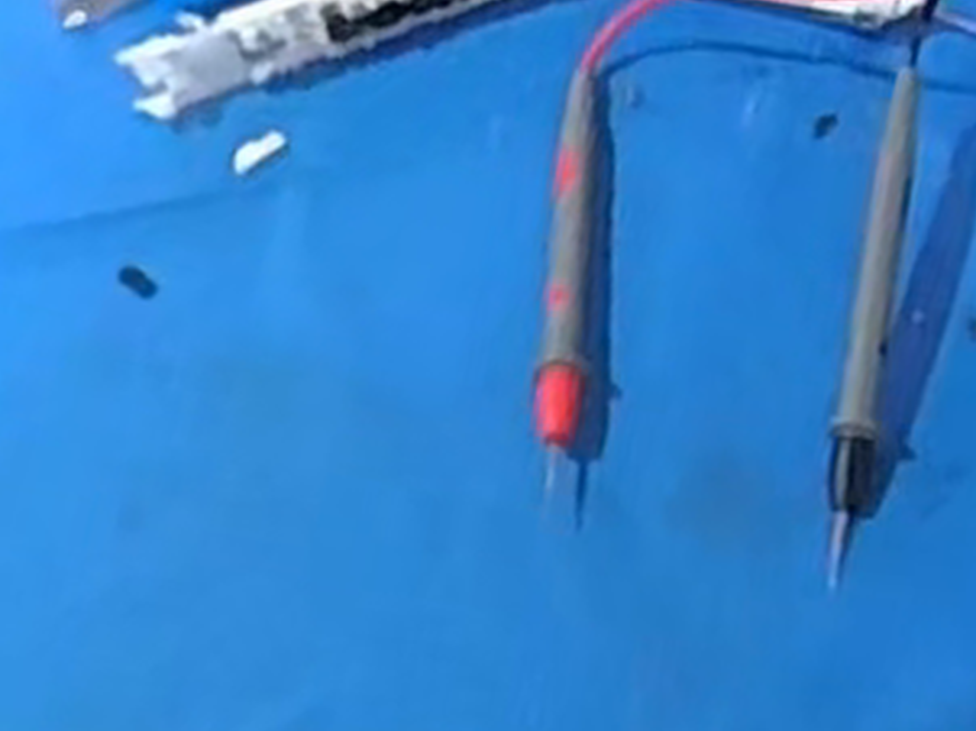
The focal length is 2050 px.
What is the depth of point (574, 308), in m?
0.54
